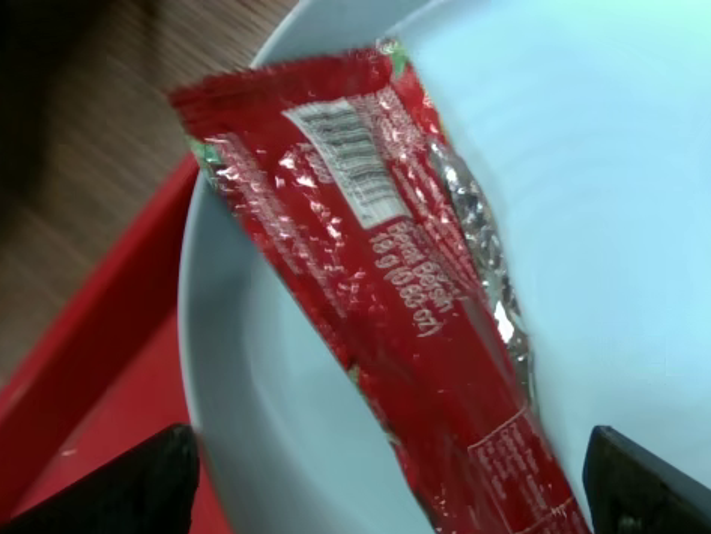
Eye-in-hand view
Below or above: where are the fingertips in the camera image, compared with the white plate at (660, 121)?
below
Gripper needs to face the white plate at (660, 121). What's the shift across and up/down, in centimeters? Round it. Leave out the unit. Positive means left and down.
[-7, -5]
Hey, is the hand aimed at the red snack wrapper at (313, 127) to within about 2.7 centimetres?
no
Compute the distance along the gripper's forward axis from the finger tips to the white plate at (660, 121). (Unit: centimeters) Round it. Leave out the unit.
5
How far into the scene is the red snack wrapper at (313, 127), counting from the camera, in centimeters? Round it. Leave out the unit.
11
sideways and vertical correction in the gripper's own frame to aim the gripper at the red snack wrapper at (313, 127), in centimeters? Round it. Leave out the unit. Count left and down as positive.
[2, -6]
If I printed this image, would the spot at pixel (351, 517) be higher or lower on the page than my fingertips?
lower
